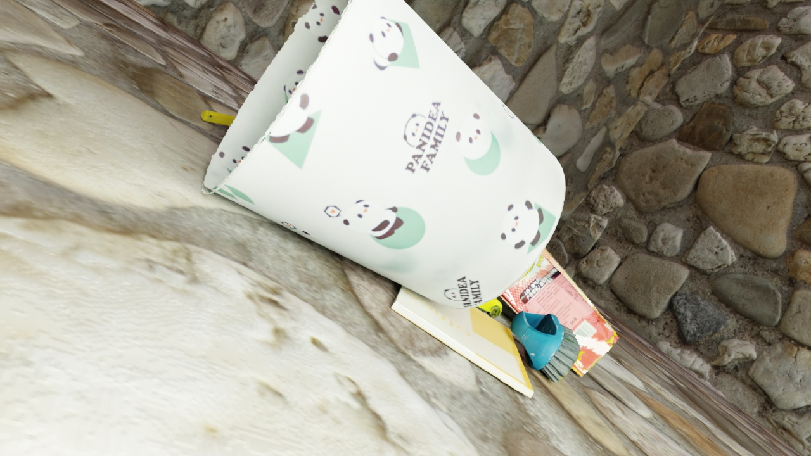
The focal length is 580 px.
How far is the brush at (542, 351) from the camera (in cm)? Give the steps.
Edges: (515, 316), (570, 369)
Physical span across the line of sight ≈ 8.8 cm
Span in pixels = sqrt((570 - 515)^2 + (369 - 316)^2) = 76 px
Distance = focal length * physical span / span in pixels = 580 * 8.8 / 76 = 67.2 cm
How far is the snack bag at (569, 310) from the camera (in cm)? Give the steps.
Edges: (525, 275), (603, 356)
Physical span across the line of sight ≈ 15.5 cm
Span in pixels = sqrt((603 - 525)^2 + (356 - 275)^2) = 112 px
Distance = focal length * physical span / span in pixels = 580 * 15.5 / 112 = 80.3 cm
